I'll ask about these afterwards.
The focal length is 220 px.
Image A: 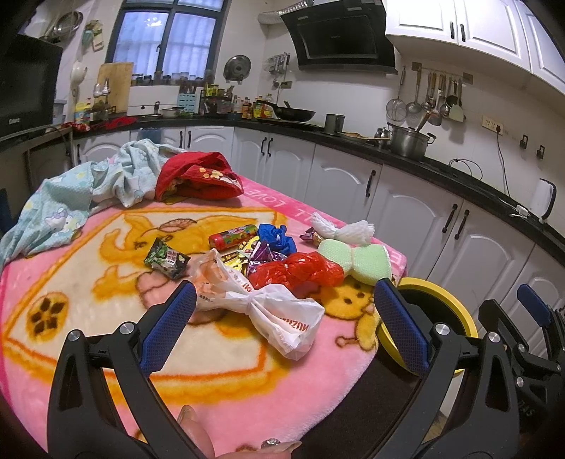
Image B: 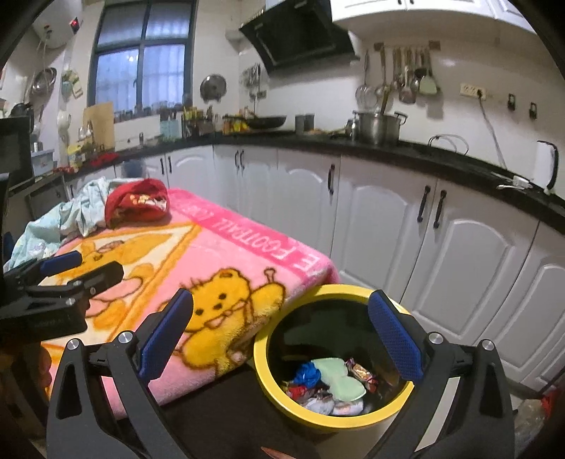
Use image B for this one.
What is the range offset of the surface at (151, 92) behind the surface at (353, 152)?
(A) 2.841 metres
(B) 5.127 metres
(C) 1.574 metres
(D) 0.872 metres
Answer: D
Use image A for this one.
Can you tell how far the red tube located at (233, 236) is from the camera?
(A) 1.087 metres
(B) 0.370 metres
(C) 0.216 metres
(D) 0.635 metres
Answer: B
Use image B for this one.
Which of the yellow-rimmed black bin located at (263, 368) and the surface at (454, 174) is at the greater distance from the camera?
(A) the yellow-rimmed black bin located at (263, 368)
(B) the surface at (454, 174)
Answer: B
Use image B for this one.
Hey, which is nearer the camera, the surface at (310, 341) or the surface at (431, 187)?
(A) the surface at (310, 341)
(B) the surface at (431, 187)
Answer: A
